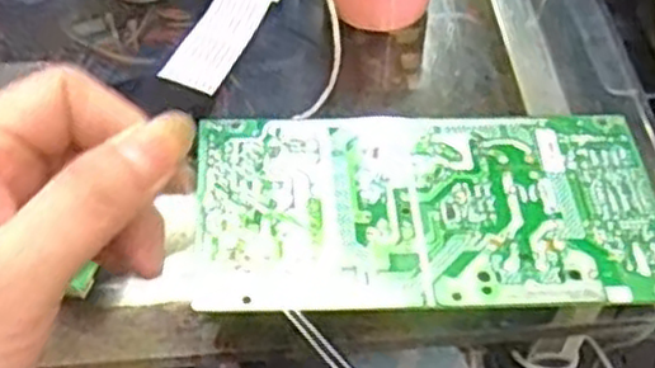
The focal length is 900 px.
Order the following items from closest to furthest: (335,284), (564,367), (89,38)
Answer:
1. (335,284)
2. (564,367)
3. (89,38)

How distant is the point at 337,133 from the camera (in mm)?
446

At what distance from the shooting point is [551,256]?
1.325ft

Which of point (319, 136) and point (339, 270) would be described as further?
point (319, 136)

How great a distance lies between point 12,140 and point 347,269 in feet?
0.588

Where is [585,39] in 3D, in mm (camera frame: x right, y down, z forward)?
(191, -107, 668)

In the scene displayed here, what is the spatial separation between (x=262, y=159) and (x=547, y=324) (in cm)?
15.3

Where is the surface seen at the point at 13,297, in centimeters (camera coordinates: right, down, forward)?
(-7.8, 2.8, 22.1)

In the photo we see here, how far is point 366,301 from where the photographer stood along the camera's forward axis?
0.383 meters

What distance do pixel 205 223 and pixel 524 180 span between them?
0.152 m

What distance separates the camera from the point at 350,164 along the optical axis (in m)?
0.435

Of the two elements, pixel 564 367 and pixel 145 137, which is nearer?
pixel 145 137

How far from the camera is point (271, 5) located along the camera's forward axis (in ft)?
1.764

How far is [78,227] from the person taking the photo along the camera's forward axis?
0.233m

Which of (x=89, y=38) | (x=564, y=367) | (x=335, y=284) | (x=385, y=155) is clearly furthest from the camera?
(x=89, y=38)

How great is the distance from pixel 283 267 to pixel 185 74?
0.488 ft

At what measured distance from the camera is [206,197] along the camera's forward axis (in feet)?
1.354

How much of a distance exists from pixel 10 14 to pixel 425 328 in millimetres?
312

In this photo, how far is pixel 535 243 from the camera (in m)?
0.408

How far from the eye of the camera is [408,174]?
434 mm

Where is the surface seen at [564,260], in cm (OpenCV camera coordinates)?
(10.6, 3.4, 40.3)

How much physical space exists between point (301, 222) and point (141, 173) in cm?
16.8

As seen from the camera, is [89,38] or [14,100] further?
[89,38]
